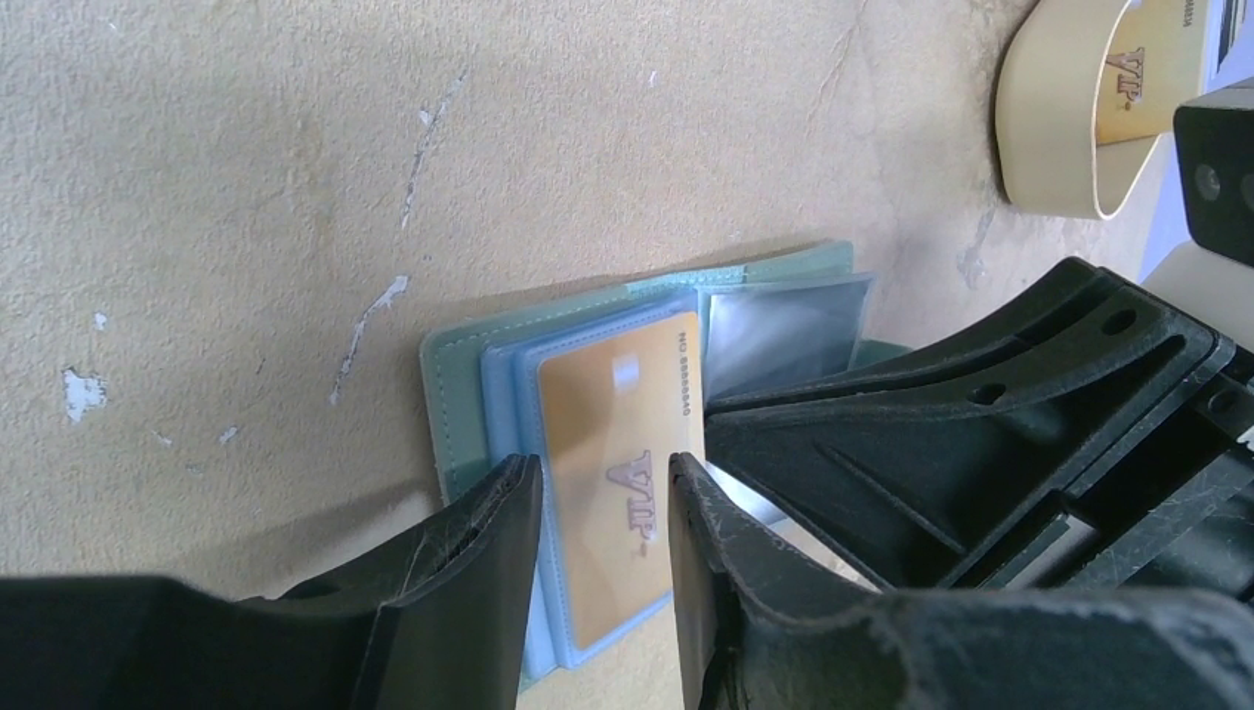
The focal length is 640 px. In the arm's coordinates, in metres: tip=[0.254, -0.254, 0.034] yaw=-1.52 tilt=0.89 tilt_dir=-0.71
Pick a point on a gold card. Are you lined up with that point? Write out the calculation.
Gold card: at (621, 385)
Spot straight below the gripper: (571, 452)
Offset right in the image: about 0.016 m
Offset up in the image: about 0.014 m
Image right, in the arm's axes = (cos(yaw), sin(yaw)) = (cos(-1.52), sin(-1.52)) = (0.051, -0.999)
Image up, in the arm's axes = (-sin(yaw), cos(yaw)) = (0.999, 0.051)
Move = offset right * image right + offset up * image up = 0.016 * (0.051, -0.999) + 0.014 * (0.999, 0.051) = (0.015, -0.015) m
Goal = tip + move = (0.254, -0.254) + (0.015, -0.015) = (0.269, -0.269) m
Distance to move = sqrt(0.015^2 + (-0.015)^2) = 0.021 m
Lined up (within 0.02 m)? 0.021 >= 0.02, so no
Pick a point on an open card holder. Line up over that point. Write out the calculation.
Open card holder: at (459, 385)
Spot straight below the gripper: (571, 452)
Offset right in the image: about -0.025 m
Offset up in the image: about 0.020 m
Image right, in the arm's axes = (cos(yaw), sin(yaw)) = (cos(-1.52), sin(-1.52)) = (0.051, -0.999)
Image up, in the arm's axes = (-sin(yaw), cos(yaw)) = (0.999, 0.051)
Move = offset right * image right + offset up * image up = -0.025 * (0.051, -0.999) + 0.020 * (0.999, 0.051) = (0.019, 0.026) m
Goal = tip + move = (0.254, -0.254) + (0.019, 0.026) = (0.273, -0.228) m
Distance to move = sqrt(0.019^2 + 0.026^2) = 0.032 m
Already lined up (within 0.02 m)? 0.032 >= 0.02, so no
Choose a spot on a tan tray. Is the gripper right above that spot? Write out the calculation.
Tan tray: at (1043, 133)
Spot straight below the gripper: (571, 452)
Offset right in the image: about 0.241 m
Offset up in the image: about 0.093 m
Image right, in the arm's axes = (cos(yaw), sin(yaw)) = (cos(-1.52), sin(-1.52)) = (0.051, -0.999)
Image up, in the arm's axes = (-sin(yaw), cos(yaw)) = (0.999, 0.051)
Move = offset right * image right + offset up * image up = 0.241 * (0.051, -0.999) + 0.093 * (0.999, 0.051) = (0.105, -0.236) m
Goal = tip + move = (0.254, -0.254) + (0.105, -0.236) = (0.359, -0.490) m
Distance to move = sqrt(0.105^2 + (-0.236)^2) = 0.258 m
Lined up (within 0.02 m)? 0.258 >= 0.02, so no
